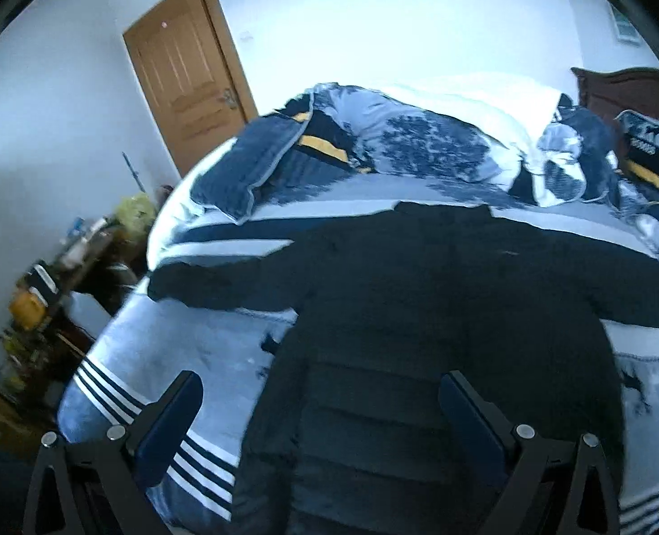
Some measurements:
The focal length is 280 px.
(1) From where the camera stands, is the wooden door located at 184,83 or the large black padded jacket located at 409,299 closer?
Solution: Pretty sure it's the large black padded jacket.
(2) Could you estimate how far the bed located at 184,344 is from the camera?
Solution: The depth is 46.5 cm.
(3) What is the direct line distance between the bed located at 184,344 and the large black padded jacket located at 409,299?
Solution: It comes to 41.7 cm.
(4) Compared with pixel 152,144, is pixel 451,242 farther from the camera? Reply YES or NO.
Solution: NO
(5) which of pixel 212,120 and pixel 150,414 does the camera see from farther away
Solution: I'd go with pixel 212,120.
